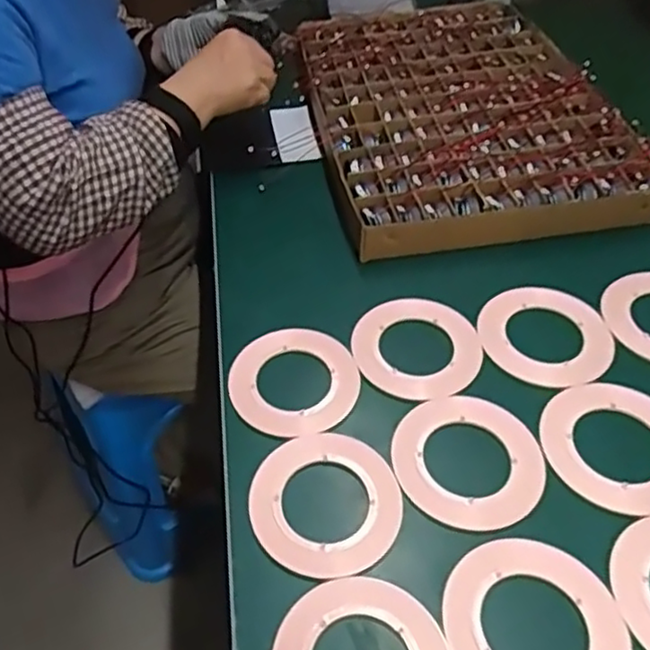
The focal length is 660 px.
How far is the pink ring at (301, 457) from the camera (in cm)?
45.2
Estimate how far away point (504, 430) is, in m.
0.464
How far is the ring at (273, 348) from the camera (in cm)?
52.1
